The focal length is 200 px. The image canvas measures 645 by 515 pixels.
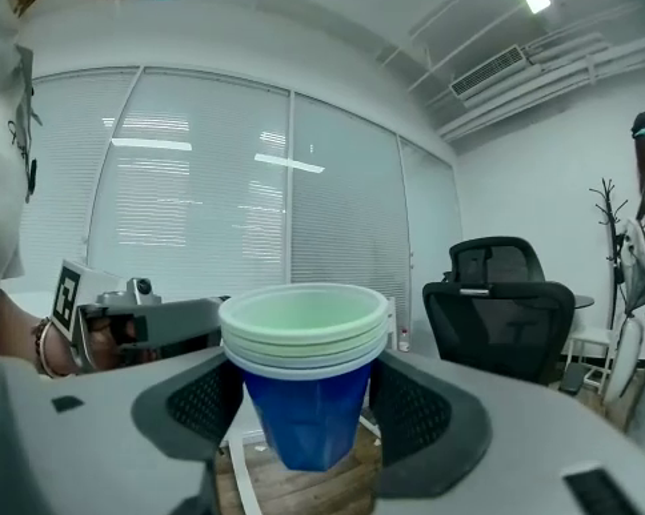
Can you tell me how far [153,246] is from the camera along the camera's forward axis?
2.643 ft

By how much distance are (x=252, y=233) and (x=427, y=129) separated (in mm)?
2407

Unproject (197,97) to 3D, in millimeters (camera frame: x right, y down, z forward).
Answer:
(-764, -1003, 913)

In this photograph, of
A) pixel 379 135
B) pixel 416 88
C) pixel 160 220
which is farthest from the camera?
pixel 416 88

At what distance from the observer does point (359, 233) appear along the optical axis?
1.423 metres

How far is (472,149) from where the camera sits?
7.099 feet

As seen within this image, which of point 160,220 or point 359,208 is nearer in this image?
point 160,220

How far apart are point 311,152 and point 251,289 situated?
0.980 meters

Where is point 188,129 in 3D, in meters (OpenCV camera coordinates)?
(-0.763, -0.739, 0.894)

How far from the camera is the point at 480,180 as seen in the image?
6.888ft

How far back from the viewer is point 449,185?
221.0 cm

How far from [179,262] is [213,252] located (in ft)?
0.607

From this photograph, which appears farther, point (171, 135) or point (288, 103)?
point (288, 103)

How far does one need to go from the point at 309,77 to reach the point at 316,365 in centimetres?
194.8

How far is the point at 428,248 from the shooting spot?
1.827 metres

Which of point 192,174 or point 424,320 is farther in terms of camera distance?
point 424,320

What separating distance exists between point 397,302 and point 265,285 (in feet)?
3.478

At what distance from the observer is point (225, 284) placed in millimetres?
979

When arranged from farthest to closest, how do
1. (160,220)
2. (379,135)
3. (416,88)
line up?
(416,88) → (379,135) → (160,220)

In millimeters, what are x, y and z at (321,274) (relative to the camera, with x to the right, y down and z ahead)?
(-4, 108, 1256)

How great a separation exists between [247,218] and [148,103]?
0.982 meters

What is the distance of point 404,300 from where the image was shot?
160.9 cm

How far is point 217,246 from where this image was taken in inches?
38.13
